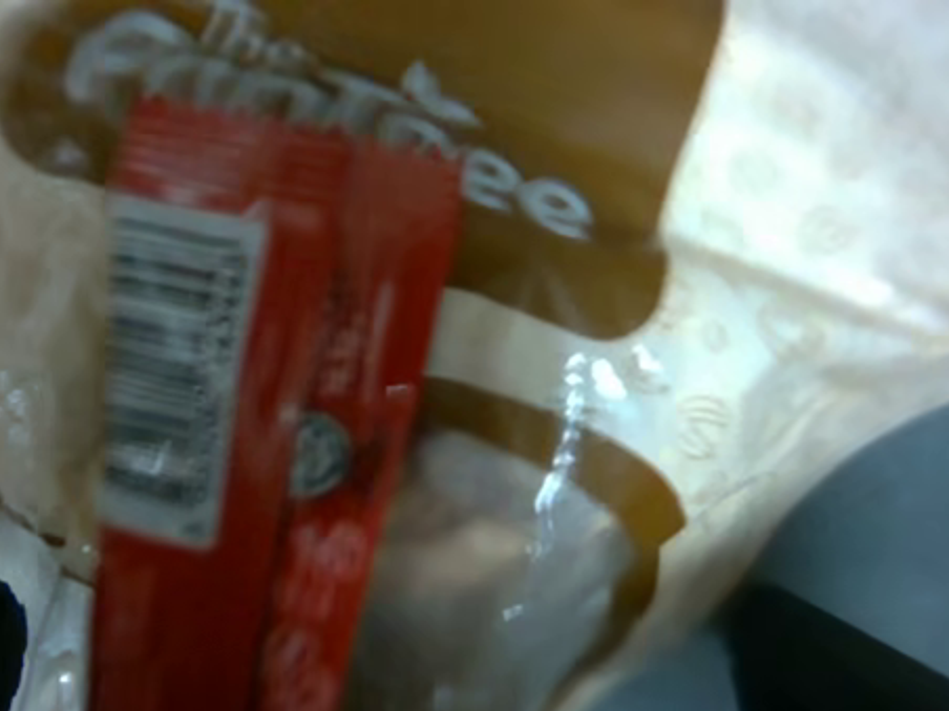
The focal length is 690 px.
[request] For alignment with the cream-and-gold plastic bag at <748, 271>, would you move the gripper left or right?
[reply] right
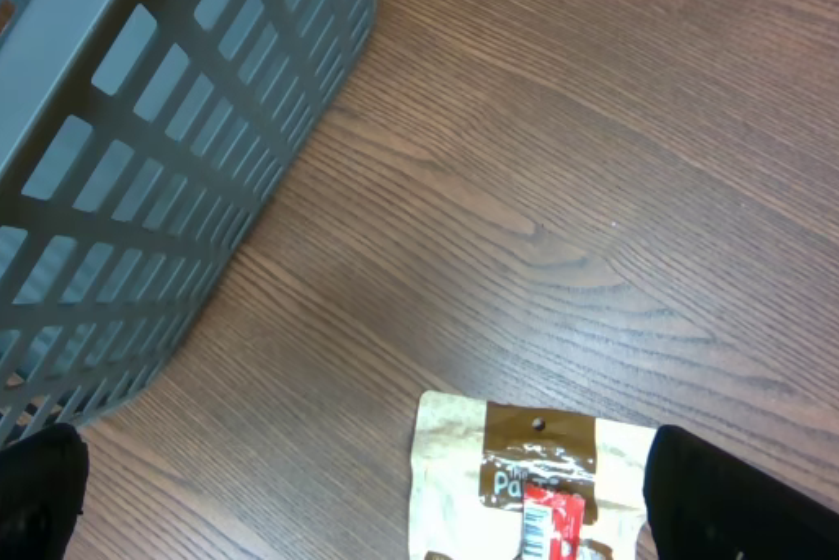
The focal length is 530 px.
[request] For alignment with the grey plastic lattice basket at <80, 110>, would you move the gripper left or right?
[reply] left
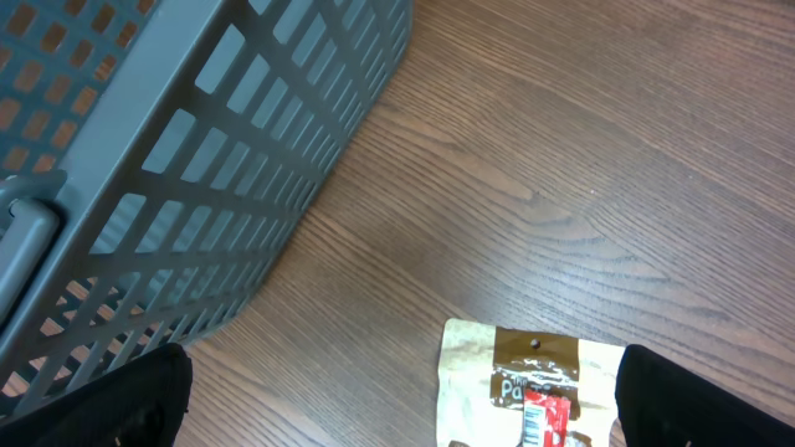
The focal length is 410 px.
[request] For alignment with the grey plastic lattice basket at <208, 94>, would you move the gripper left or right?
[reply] left
